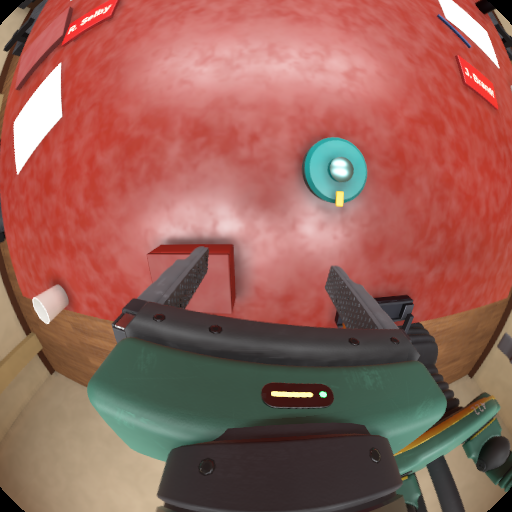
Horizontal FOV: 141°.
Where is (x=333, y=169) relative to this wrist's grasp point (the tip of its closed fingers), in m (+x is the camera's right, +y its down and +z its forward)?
(0.092, -0.128, 0.064)

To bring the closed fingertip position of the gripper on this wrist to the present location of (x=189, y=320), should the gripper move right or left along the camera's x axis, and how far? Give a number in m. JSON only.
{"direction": "left", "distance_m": 0.035}

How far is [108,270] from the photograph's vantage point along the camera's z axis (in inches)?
14.09

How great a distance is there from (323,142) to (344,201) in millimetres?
91

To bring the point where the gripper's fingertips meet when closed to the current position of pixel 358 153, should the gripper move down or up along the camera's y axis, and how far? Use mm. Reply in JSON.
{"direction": "up", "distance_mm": 161}

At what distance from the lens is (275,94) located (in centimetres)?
25.1

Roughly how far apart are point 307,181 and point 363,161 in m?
0.093

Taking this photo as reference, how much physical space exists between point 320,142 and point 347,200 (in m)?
0.093

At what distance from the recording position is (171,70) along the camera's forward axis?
0.232 meters

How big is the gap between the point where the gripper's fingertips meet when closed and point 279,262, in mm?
158

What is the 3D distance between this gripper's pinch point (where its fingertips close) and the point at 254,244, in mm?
151

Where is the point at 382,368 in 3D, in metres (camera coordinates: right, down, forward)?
(0.041, 0.037, 0.052)

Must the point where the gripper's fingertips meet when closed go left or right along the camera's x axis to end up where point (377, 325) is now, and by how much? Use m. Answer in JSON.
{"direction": "right", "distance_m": 0.055}

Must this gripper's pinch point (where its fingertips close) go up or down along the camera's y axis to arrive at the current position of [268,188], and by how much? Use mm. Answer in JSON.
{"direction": "up", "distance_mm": 113}

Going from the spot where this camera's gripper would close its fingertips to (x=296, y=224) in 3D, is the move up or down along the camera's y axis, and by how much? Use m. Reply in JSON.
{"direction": "up", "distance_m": 0.061}

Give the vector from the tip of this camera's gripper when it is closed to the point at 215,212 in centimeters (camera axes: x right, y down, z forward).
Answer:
(-7.5, -8.0, 13.1)

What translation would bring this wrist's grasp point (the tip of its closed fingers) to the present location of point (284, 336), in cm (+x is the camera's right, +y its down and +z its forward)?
(-0.2, 1.6, -11.8)

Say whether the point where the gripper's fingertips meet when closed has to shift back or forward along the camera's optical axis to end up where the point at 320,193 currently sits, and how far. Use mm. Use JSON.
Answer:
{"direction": "forward", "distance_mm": 91}

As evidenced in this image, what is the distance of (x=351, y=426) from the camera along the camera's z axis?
0.104 feet

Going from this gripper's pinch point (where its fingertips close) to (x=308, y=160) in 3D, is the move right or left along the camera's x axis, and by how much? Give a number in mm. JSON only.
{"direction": "right", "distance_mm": 61}
